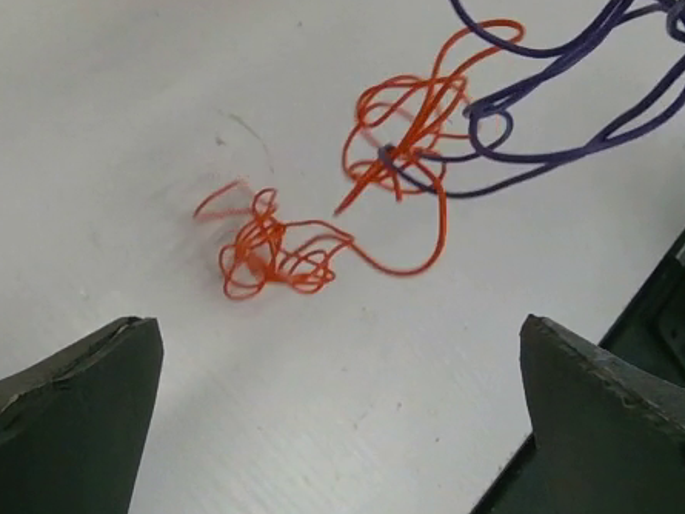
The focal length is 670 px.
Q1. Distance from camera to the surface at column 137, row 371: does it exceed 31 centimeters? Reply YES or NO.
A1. NO

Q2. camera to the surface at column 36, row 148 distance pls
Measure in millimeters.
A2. 295 millimeters

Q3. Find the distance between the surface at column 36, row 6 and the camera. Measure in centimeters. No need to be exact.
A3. 30 centimeters

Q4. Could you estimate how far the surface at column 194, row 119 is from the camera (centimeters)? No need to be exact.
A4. 33 centimeters

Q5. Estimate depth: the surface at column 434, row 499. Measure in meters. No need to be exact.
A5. 0.35 meters

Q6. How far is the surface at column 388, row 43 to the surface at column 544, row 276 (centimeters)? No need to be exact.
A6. 17 centimeters

